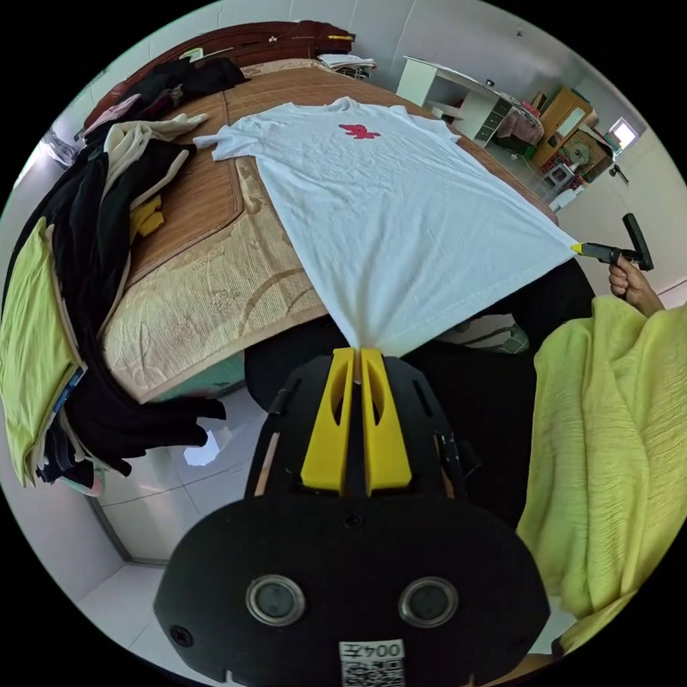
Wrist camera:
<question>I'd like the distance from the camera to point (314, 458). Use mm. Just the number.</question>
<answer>64</answer>
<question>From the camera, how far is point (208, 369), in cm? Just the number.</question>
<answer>22.1</answer>
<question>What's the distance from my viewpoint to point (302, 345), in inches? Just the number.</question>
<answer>8.1</answer>
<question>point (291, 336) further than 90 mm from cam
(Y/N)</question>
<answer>Y</answer>
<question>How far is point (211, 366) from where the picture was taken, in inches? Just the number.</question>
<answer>8.4</answer>
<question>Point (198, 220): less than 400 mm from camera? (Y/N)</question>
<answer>Y</answer>
